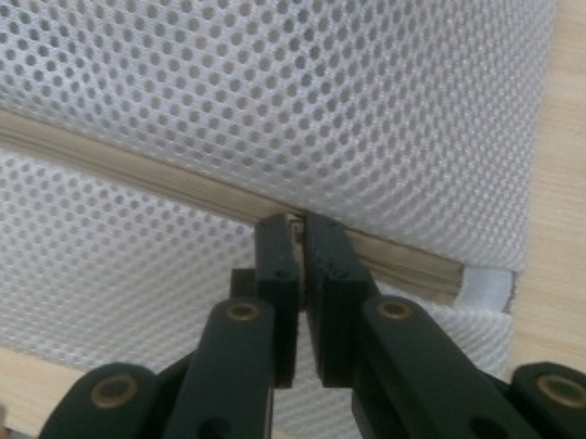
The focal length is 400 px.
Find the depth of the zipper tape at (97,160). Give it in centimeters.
Approx. 9.6 cm.
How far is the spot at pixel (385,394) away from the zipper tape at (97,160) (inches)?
Approx. 3.3 in.
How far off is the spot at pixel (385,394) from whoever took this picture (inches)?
Approx. 2.5 in.
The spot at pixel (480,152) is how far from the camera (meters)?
Approx. 0.105 m.
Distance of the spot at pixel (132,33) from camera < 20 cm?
Yes.
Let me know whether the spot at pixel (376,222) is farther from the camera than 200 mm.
No.
